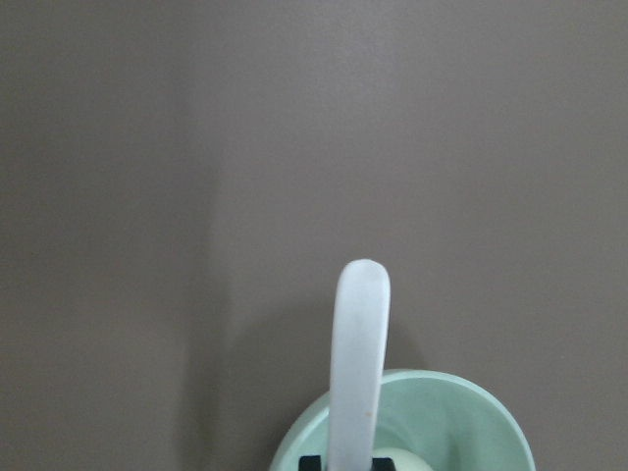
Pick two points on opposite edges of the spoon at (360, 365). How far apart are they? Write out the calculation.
Real size ≈ 1.4 cm
Edges: (330, 363), (383, 367)
Size in the image = √((383 - 330)² + (367 - 363)²) = 53 px
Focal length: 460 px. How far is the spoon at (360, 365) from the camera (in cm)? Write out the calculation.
Distance from the camera = focal length · real size / size in the image = 460 · 1.4 / 53 = 12.2 cm
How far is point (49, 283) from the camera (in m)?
0.214
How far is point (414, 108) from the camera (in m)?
0.270
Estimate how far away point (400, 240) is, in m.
0.264
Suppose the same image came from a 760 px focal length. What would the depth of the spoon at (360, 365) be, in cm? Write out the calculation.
Distance from the camera = focal length · real size / size in the image = 760 · 1.4 / 53 = 20.1 cm
